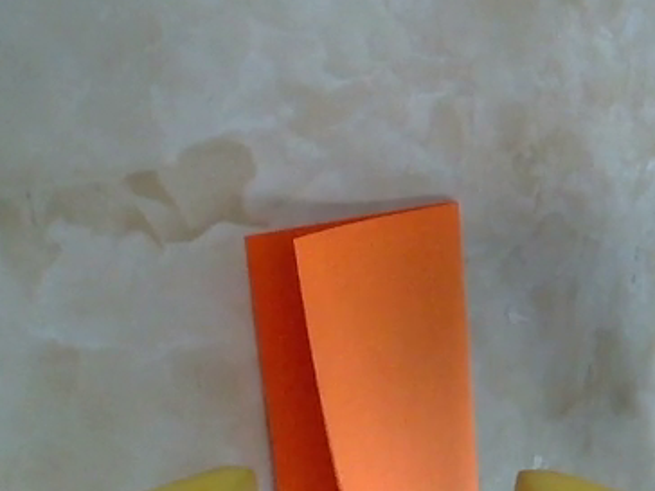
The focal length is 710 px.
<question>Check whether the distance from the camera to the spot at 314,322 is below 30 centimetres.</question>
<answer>Yes.</answer>
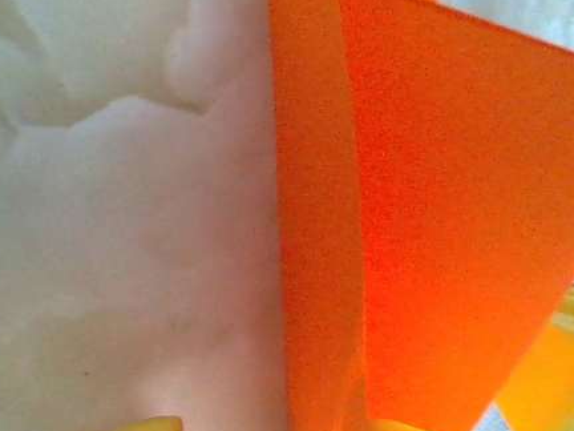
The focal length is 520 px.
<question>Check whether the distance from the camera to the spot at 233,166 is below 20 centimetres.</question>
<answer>Yes.</answer>
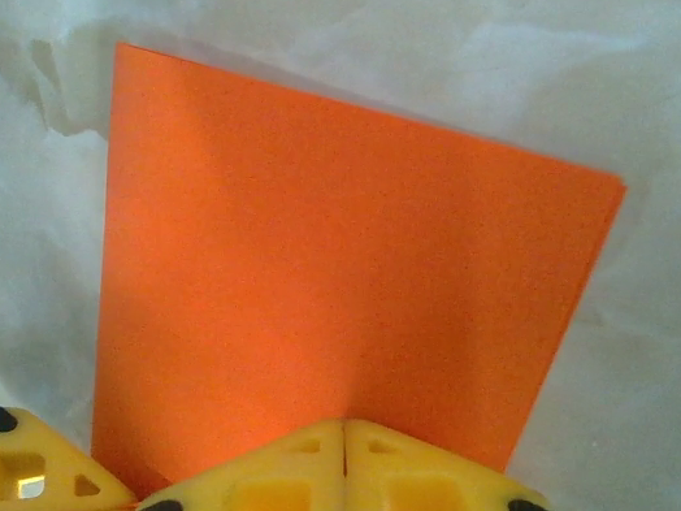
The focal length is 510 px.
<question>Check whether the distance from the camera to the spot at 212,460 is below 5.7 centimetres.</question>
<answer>No.</answer>
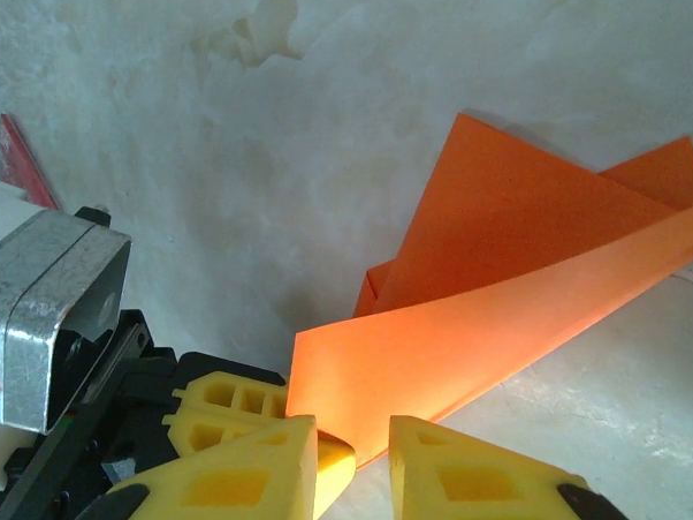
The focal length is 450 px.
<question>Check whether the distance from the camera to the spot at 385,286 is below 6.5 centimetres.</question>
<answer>No.</answer>
